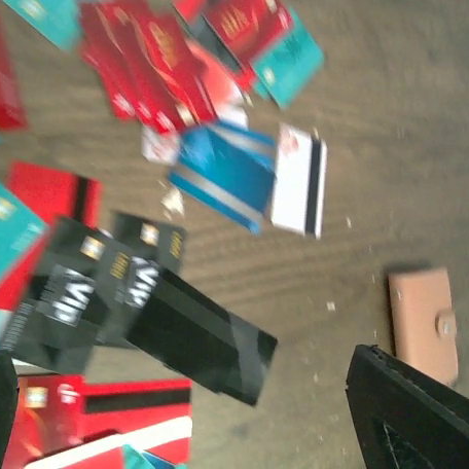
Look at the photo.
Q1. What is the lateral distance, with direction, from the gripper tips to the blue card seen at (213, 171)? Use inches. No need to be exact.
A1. right by 1

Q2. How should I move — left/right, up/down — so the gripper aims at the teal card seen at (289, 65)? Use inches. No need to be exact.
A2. right by 4, up by 2

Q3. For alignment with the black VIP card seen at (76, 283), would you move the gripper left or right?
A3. left

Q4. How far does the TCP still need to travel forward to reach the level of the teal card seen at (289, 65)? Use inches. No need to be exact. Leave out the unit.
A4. 12

